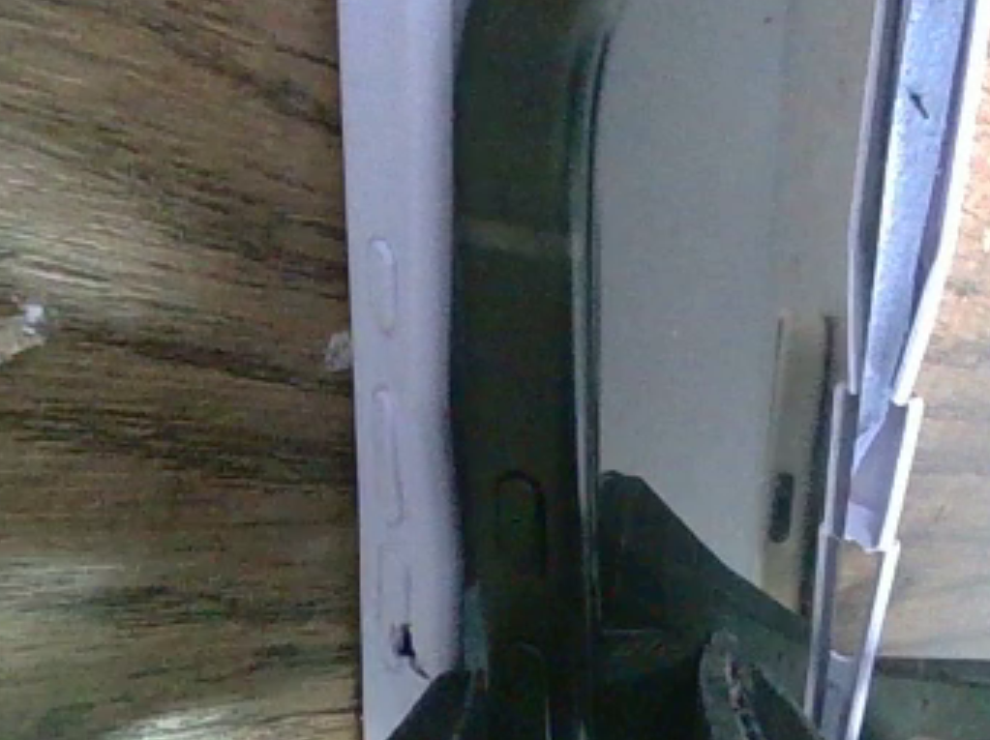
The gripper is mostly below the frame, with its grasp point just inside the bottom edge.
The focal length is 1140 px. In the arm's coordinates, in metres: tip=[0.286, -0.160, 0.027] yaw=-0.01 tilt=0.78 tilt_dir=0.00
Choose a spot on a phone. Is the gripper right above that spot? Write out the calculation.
Phone: at (741, 166)
Spot straight below the gripper: (599, 732)
Offset right in the image ≈ 0.036 m
Offset up in the image ≈ 0.037 m
Image right, in the arm's axes = (cos(yaw), sin(yaw)) = (cos(-0.01), sin(-0.01)) = (1.000, -0.010)
Image up, in the arm's axes = (-sin(yaw), cos(yaw)) = (0.010, 1.000)
Move = offset right × image right + offset up × image up = 0.036 × (1.000, -0.010) + 0.037 × (0.010, 1.000) = (0.036, 0.037) m
New position = tip + move = (0.286, -0.160) + (0.036, 0.037) = (0.322, -0.123) m
Length of the move = √(0.036² + 0.037²) = 0.052 m
Lined up (within 0.02 m)? 0.052 ≥ 0.02, so no
